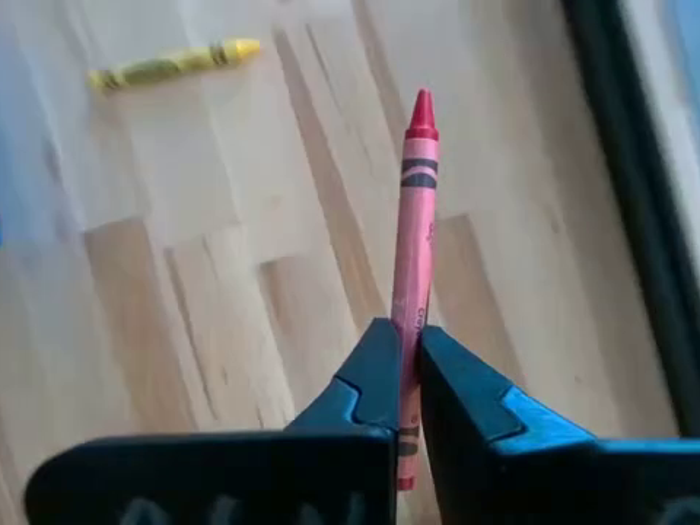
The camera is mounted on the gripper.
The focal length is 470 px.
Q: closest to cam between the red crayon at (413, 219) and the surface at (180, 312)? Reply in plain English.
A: The red crayon at (413, 219) is the nearer one.
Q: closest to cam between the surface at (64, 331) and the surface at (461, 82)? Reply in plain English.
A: The surface at (461, 82) is the nearer one.
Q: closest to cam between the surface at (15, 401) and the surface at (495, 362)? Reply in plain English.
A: The surface at (495, 362) is the nearer one.
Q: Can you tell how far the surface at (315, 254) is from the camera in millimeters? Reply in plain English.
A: Looks like 250 mm.
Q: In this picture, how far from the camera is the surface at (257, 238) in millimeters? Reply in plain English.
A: It's about 254 mm away.
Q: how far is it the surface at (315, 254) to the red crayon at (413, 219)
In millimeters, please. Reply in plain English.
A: About 152 mm apart.
